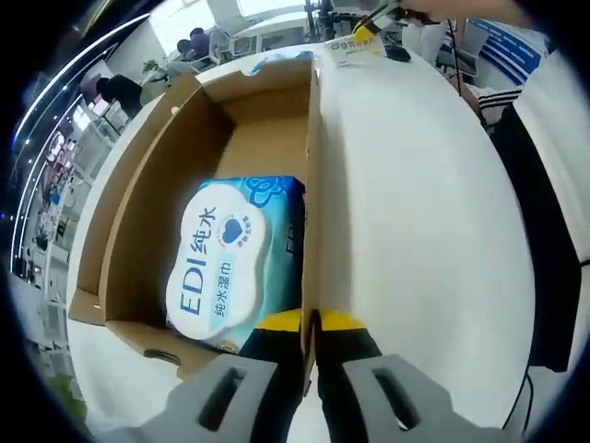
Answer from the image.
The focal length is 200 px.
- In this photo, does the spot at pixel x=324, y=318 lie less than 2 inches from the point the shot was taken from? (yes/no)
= No.
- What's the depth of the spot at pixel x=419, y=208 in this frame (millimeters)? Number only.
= 167
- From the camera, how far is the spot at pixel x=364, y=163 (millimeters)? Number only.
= 196
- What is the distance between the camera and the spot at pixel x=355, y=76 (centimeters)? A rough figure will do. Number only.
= 28
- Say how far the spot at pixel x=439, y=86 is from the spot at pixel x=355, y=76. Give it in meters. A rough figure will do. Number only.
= 0.18
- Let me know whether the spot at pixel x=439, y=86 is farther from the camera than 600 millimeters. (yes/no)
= No.
